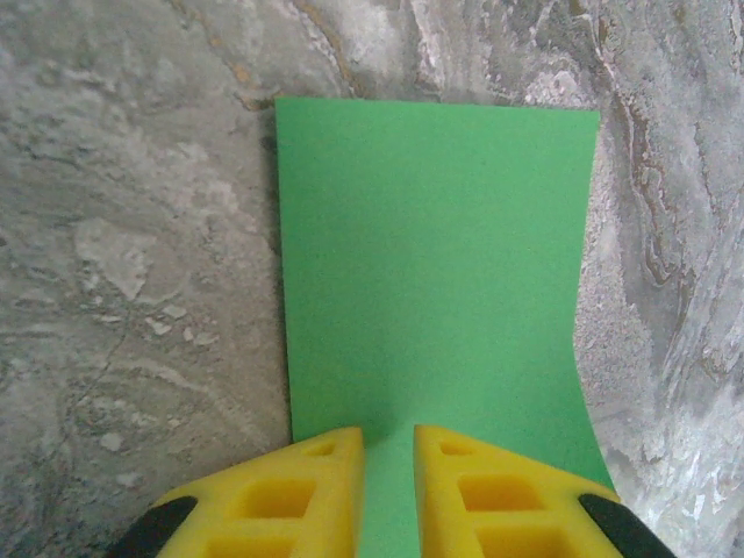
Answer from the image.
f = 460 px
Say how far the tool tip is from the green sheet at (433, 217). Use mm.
48 mm
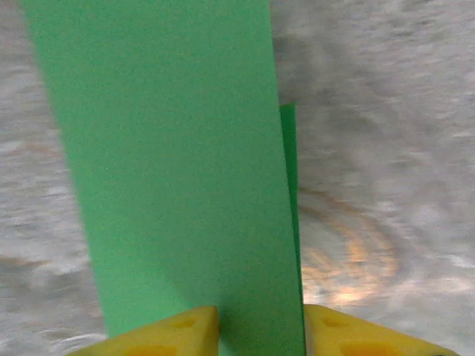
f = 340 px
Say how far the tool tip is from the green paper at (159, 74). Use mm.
74 mm
